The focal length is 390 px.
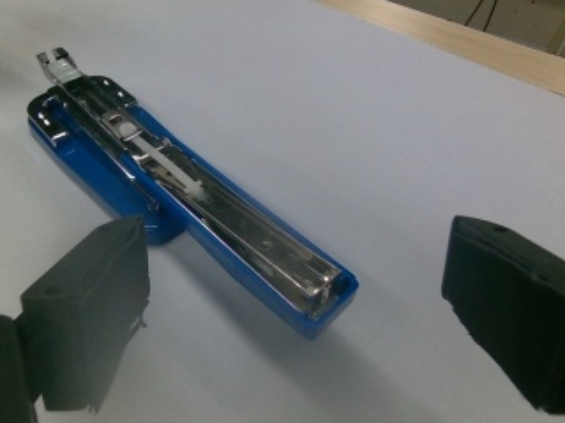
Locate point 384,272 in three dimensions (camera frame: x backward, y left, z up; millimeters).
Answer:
(-170, -44, -27)

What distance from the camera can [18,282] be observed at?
0.517ft

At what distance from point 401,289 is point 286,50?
0.682 ft

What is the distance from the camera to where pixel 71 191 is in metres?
0.19

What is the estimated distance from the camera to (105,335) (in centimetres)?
6.8

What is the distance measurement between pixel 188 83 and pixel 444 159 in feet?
0.56

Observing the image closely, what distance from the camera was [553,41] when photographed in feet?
3.84

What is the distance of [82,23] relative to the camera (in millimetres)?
316

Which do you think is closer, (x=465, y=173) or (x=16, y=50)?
(x=465, y=173)

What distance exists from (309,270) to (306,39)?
0.784ft

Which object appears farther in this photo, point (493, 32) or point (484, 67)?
point (493, 32)

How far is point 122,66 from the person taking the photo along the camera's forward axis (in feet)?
0.90

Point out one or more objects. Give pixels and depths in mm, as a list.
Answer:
- stapler [188,189]: 153 mm

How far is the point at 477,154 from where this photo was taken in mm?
222

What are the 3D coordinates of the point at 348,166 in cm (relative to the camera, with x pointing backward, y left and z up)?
(-21.2, -3.6, 2.5)

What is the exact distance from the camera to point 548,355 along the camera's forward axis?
7.0cm

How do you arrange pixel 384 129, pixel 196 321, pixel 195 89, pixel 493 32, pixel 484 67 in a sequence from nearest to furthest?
pixel 196 321
pixel 384 129
pixel 195 89
pixel 484 67
pixel 493 32

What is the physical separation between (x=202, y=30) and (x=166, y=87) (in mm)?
84
